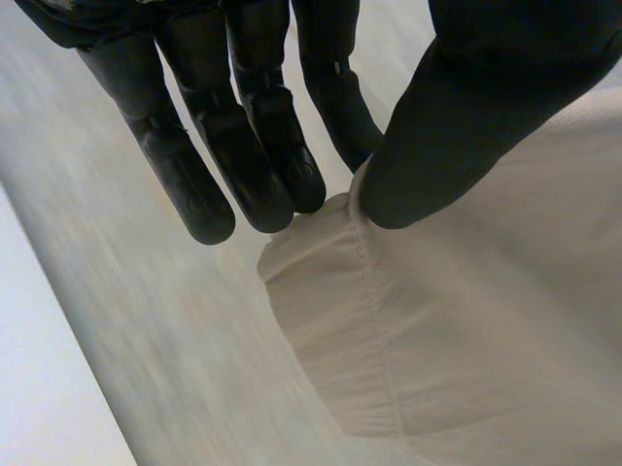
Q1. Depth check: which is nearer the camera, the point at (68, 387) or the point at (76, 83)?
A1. the point at (68, 387)

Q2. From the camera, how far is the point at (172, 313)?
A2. approx. 591mm

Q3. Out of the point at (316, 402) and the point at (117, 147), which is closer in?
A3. the point at (316, 402)

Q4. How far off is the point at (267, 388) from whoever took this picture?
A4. approx. 563mm

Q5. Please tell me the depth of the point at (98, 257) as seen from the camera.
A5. approx. 614mm

